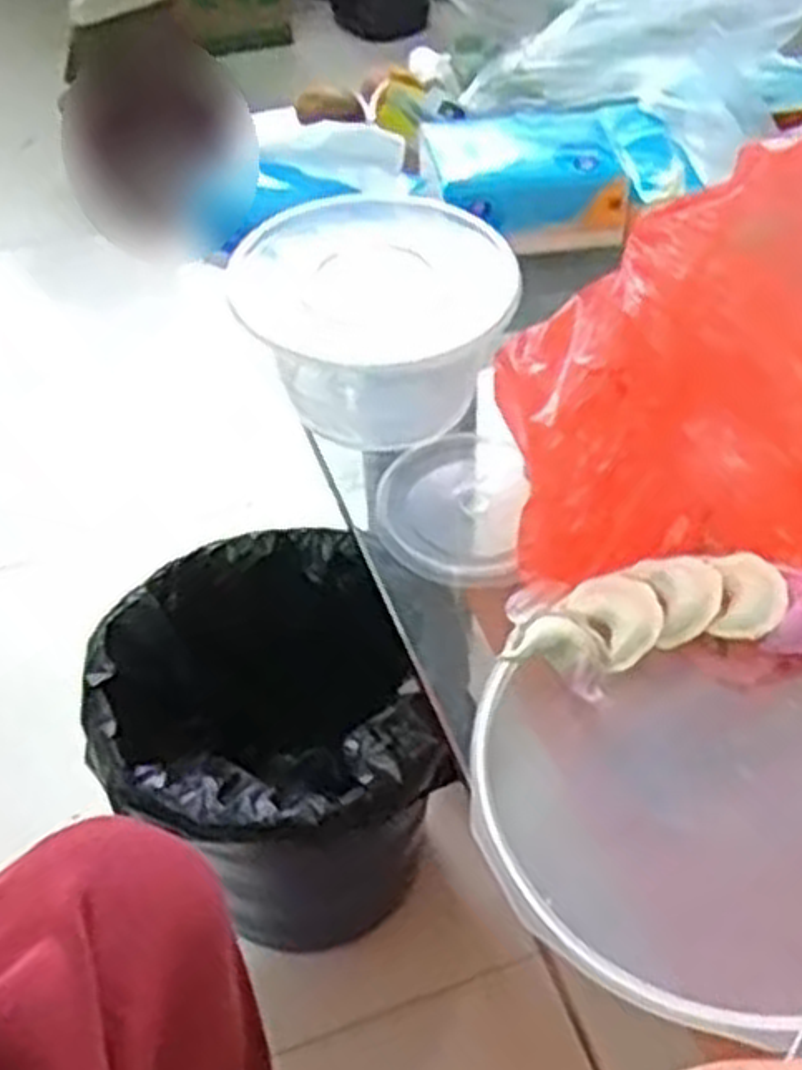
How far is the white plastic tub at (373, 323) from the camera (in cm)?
75.3
